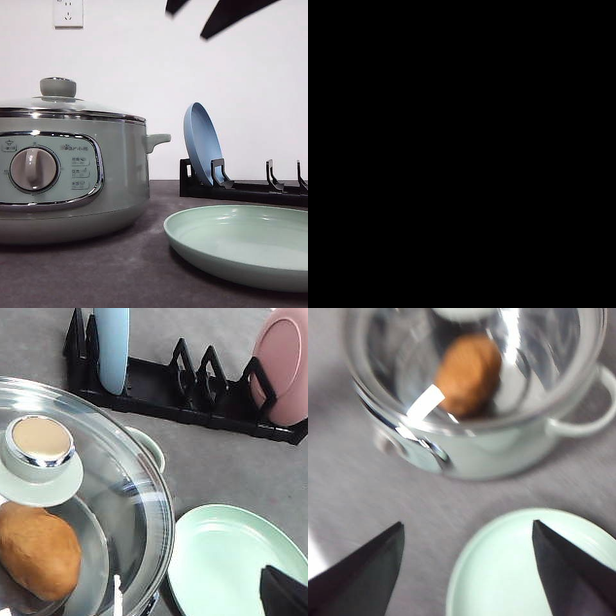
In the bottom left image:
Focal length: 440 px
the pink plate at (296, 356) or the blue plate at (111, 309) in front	blue plate
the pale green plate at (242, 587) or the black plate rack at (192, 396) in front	pale green plate
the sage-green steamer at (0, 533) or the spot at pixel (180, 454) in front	sage-green steamer at (0, 533)
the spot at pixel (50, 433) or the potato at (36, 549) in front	spot at pixel (50, 433)
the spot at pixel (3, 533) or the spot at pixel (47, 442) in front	spot at pixel (47, 442)
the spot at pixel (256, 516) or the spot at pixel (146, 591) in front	spot at pixel (146, 591)
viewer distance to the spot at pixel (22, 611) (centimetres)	37.1
